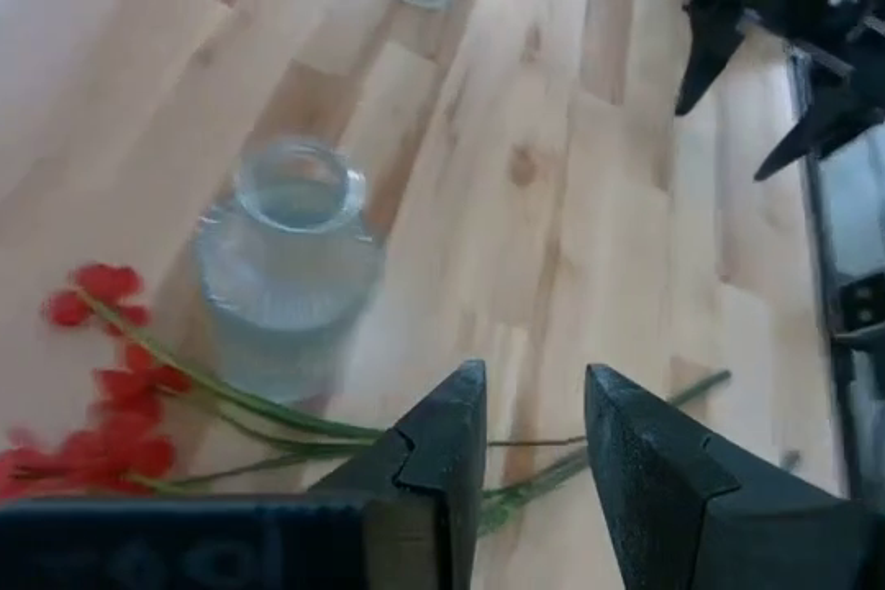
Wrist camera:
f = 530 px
* **side shift to align with the green stem at [266, 408]:** Left: 0.106 metres.
* **the green stem at [266, 408] depth along approach from the fingertips:** 0.097 metres.
* **wrist image vertical delta from the gripper axis to the green stem at [266, 408]:** Down: 0.064 metres.
